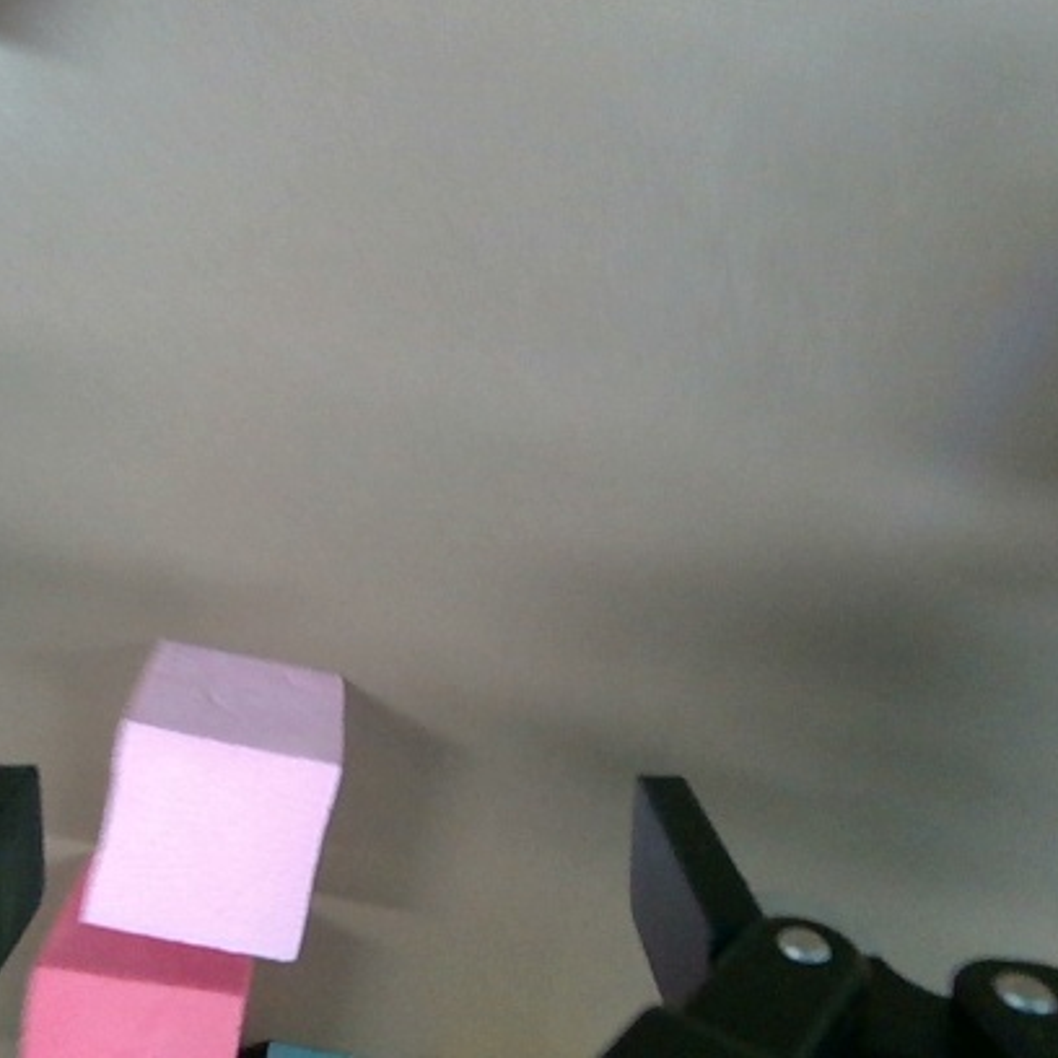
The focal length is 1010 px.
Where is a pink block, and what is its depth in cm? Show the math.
Pixel: (229, 740)
Edge pixels: (191, 942), (248, 657)
Size in pixels = √((248 − 191)² + (942 − 657)²) = 291 px
Actual size ≈ 8.2 cm
Depth = focal length × actual size ÷ size in pixels = 1010 × 8.2 ÷ 291 = 28.5 cm
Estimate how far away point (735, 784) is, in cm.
33.7
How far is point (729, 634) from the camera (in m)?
0.33
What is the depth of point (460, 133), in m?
0.30
